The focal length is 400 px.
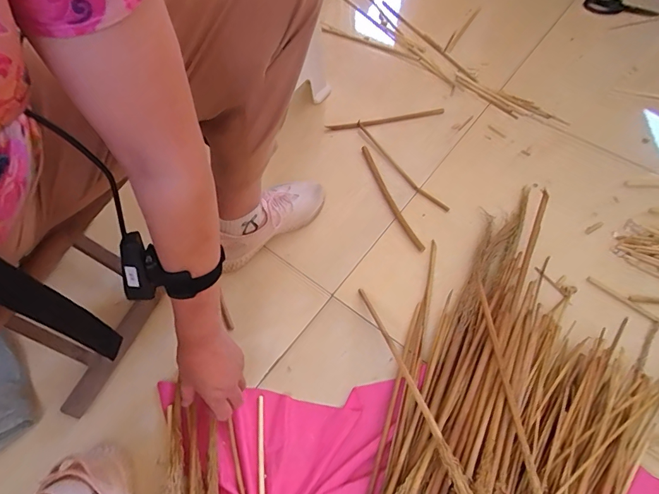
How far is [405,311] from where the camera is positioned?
63.9 cm

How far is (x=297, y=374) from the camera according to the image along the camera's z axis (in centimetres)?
59.5

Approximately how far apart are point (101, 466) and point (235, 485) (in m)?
0.165

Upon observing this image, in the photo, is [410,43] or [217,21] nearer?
[217,21]

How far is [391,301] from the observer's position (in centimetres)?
65.2

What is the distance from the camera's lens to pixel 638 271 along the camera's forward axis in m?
0.690

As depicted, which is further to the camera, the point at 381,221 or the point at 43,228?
the point at 381,221

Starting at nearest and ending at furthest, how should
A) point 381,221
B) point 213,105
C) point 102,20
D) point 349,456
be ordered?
point 102,20 → point 213,105 → point 349,456 → point 381,221

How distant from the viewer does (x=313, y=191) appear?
72.1 cm

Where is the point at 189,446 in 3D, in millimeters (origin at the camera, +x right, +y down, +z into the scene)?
(-182, 259, 522)

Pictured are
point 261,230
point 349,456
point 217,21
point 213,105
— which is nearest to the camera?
point 217,21

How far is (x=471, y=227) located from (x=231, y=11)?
0.542m

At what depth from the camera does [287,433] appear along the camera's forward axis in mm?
555

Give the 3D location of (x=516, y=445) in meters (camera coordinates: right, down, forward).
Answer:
(0.235, 0.249, 0.504)

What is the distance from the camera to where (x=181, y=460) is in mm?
513

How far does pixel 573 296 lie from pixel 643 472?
250 mm

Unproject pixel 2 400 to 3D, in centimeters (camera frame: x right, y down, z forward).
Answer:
(-45.9, 21.4, 55.9)

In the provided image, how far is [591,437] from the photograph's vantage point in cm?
49.7

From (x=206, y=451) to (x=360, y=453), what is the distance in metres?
0.201

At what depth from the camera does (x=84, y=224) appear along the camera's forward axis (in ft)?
1.479

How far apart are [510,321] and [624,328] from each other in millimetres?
220

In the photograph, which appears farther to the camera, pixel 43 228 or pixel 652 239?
pixel 652 239

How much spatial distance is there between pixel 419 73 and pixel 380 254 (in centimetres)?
56.4
